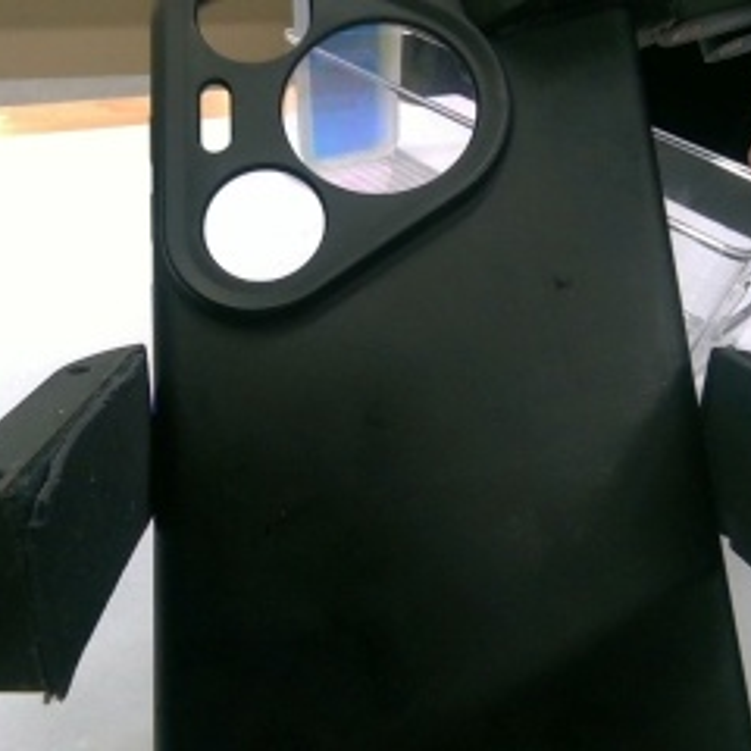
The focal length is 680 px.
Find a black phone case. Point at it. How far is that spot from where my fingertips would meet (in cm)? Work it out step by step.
Where the fingertips would meet: at (414, 387), depth ≈ 11.2 cm
Black phone case: at (442, 583), depth ≈ 8.9 cm
Ahead = object depth − fingertip depth = 8.9 − 11.2 = -2.3 cm
Right of the fingertips ≈ 0.2 cm
Down from the fingertips ≈ 2.5 cm
Total distance = √(ahead² + right² + down²) = √((-2.3)² + 0.2² + 2.5²) = 3.4 cm
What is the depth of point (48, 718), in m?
0.147
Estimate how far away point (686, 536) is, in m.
0.088
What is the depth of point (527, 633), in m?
0.086
